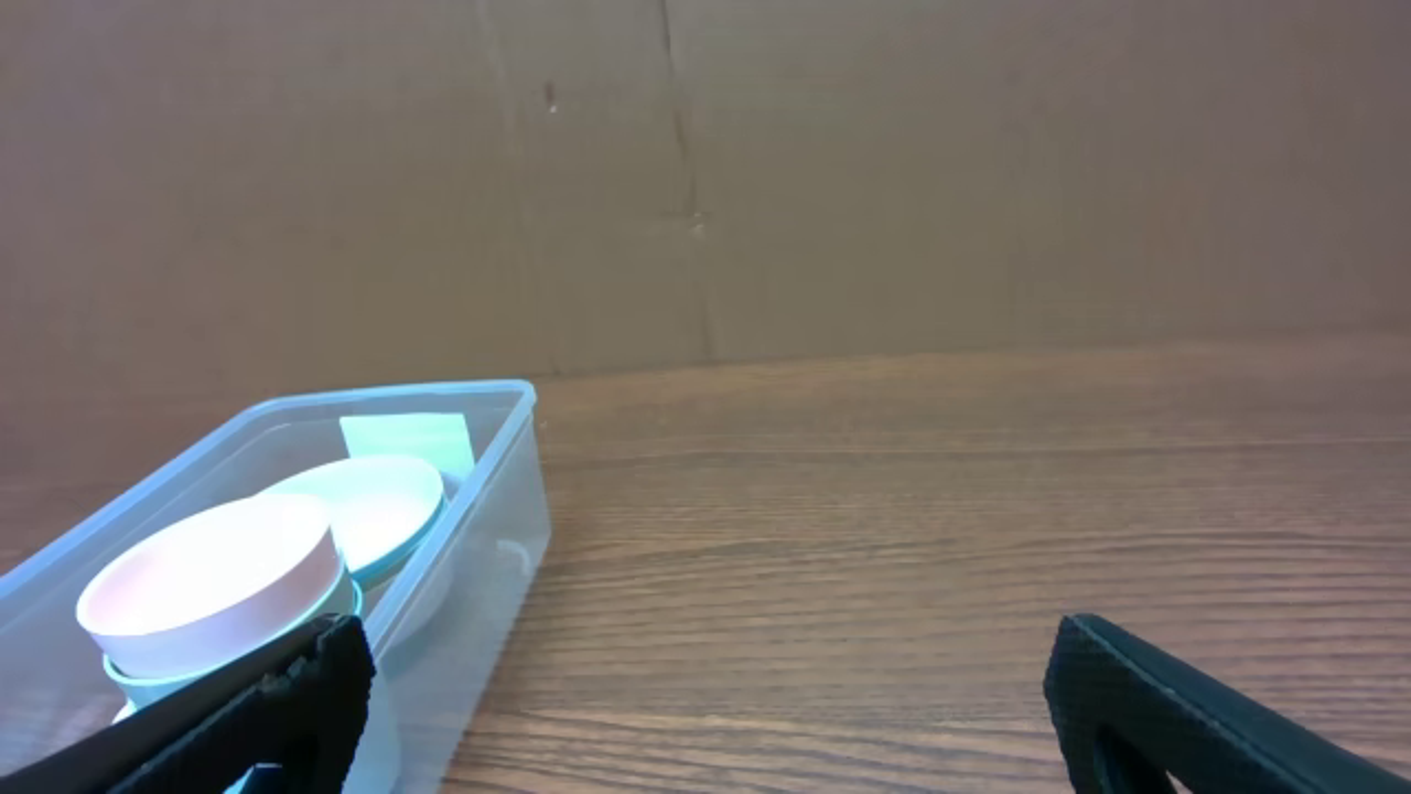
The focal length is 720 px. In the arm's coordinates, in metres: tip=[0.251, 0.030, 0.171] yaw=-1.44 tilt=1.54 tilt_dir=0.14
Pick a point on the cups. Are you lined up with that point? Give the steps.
Cups: at (210, 592)
Where the gripper would land if it went straight down: below the image
Gap right in the image ≈ -0.166 m
Gap up in the image ≈ 0.104 m
Image right, in the arm's axes = (cos(yaw), sin(yaw)) = (cos(-1.44), sin(-1.44)) = (0.130, -0.991)
Image up, in the arm's axes = (-sin(yaw), cos(yaw)) = (0.991, 0.130)
Move = gap right × image right + gap up × image up = -0.166 × (0.130, -0.991) + 0.104 × (0.991, 0.130) = (0.081, 0.178) m
Target = tip + move = (0.251, 0.030) + (0.081, 0.178) = (0.332, 0.208) m
Length of the move = √(0.081² + 0.178²) = 0.196 m
Lined up (within 0.02 m)? 0.196 ≥ 0.02, so no
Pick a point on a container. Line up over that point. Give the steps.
Container: at (494, 519)
Where the gripper would land if it went straight down: below the image
Gap right in the image ≈ -0.117 m
Gap up in the image ≈ 0.212 m
Image right, in the arm's axes = (cos(yaw), sin(yaw)) = (cos(-1.44), sin(-1.44)) = (0.130, -0.991)
Image up, in the arm's axes = (-sin(yaw), cos(yaw)) = (0.991, 0.130)
Move = gap right × image right + gap up × image up = -0.117 × (0.130, -0.991) + 0.212 × (0.991, 0.130) = (0.195, 0.144) m
Target = tip + move = (0.251, 0.030) + (0.195, 0.144) = (0.446, 0.174) m
Length of the move = √(0.195² + 0.144²) = 0.242 m
Lined up already (within 0.02 m)? 0.242 ≥ 0.02, so no
